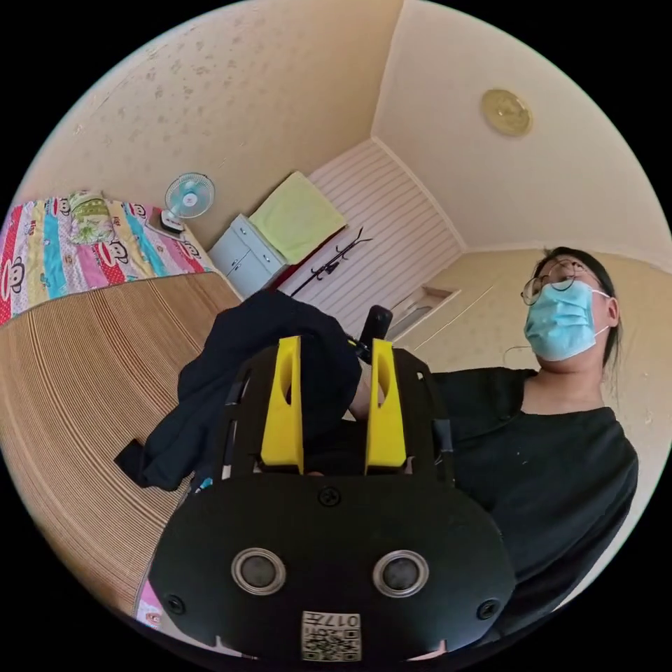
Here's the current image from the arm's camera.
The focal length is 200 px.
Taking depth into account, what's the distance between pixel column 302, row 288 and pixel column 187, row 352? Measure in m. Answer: 1.92 m
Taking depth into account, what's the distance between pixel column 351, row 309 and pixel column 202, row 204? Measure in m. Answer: 2.04 m
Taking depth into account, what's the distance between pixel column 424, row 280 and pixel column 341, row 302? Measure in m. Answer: 1.21 m
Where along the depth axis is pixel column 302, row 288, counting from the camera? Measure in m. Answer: 2.44 m
